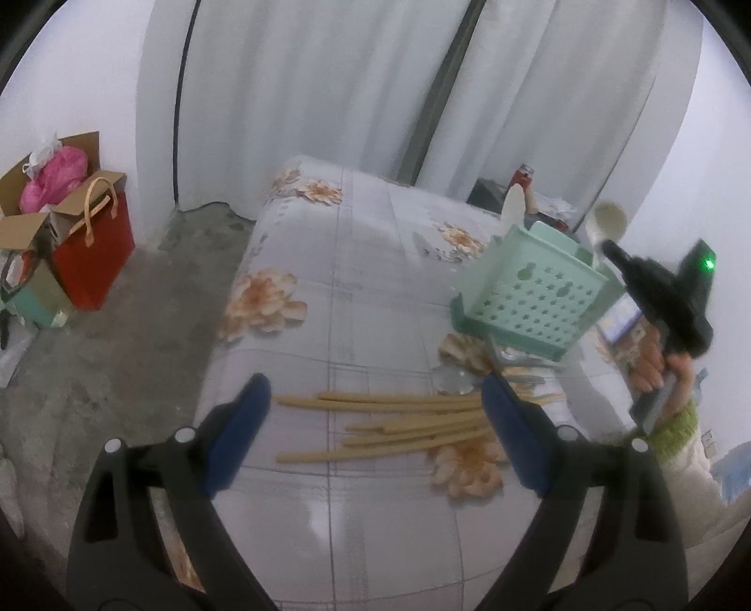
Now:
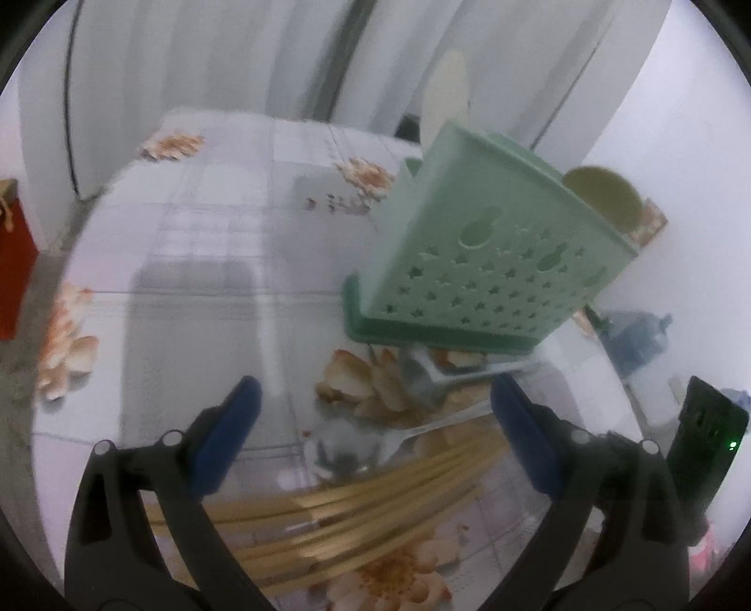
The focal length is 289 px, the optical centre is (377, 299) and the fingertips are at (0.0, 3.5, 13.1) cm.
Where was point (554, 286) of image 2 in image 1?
[567, 308]
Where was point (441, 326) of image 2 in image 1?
[504, 328]
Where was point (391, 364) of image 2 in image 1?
[476, 346]
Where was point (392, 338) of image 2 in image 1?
[478, 331]
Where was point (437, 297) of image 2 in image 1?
[504, 309]
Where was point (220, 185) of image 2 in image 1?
[365, 229]
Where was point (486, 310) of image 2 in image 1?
[529, 320]
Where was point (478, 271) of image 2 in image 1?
[525, 295]
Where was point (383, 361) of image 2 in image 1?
[472, 344]
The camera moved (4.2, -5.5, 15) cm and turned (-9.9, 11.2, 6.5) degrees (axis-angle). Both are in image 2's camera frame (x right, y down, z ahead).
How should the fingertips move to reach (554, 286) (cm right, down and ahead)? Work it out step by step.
In image 1: (567, 308)
Lens distortion: too large to triangulate
Depth by eye: about 17.0 cm
Right of the camera: about 12.0 cm
Down from the camera: about -0.9 cm
Offset = (right, down, depth) - fingertips = (12.0, -0.9, 17.0) - (0.0, 3.5, 13.1) = (12.0, -4.4, 3.9) cm
Between the fingers? no
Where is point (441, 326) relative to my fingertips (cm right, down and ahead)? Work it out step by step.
In image 1: (504, 328)
Lens distortion: small
Corrected for the turn = (504, 328) rotated by (9.9, -11.2, -6.5) degrees = (441, 267)
Shift in y = 267 - 326 = -59 px
Pixels from centre = 267 - 299 = -32 px
Depth = (focal length * move down - pixels from centre * move ahead) / shift = (289 * (-5.5) - (-32) * 15) / (-59) = (-1589.5 - (-480)) / (-59) = -1109.5 / (-59) = 18.8 cm
Right of the camera = (x - centre x) * depth / focal length = (441 - 377) * 18.8 / 289 = 4.2 cm
Down from the camera = (y - centre y) * depth / focal length = (326 - 299) * 18.8 / 289 = 1.8 cm
Offset = (right, down, depth) - fingertips = (4.2, 1.8, 18.8) - (0.0, 3.5, 13.1) = (4.2, -1.7, 5.7) cm
Between the fingers? no
